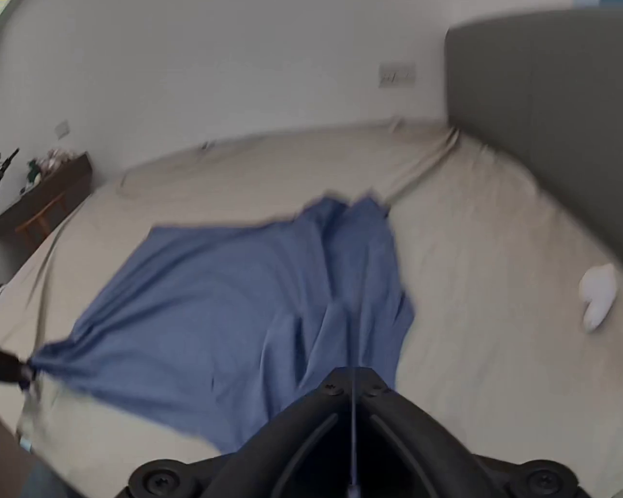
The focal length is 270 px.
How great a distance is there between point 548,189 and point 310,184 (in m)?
0.639

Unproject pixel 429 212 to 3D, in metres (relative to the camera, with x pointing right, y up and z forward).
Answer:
(0.250, 0.081, 0.548)

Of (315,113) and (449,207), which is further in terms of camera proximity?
(315,113)

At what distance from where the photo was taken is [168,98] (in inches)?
49.18

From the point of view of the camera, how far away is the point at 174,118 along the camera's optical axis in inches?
51.94

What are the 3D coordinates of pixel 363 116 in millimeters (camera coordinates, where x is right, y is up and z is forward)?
(238, 657, 1244)

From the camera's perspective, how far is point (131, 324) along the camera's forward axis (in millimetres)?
416

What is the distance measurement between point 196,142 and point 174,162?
0.605ft

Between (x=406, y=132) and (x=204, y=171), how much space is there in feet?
2.912

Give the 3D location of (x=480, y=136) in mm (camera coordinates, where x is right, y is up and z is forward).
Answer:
(616, 431, 840)

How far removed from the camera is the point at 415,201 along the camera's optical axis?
0.592 metres

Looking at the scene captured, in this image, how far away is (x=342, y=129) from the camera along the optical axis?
4.168 ft

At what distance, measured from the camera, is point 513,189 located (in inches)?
23.09

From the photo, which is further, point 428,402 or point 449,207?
point 449,207

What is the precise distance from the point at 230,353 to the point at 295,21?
1.350m

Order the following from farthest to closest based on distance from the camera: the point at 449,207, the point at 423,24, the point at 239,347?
the point at 423,24, the point at 449,207, the point at 239,347

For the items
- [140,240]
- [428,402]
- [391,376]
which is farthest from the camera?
[140,240]

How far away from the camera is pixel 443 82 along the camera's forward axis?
1070 mm

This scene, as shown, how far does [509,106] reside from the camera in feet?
1.954

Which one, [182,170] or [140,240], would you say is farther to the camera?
[182,170]

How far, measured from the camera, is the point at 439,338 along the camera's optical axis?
30.5 cm

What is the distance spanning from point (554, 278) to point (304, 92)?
1.272 m

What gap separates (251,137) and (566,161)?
1360mm
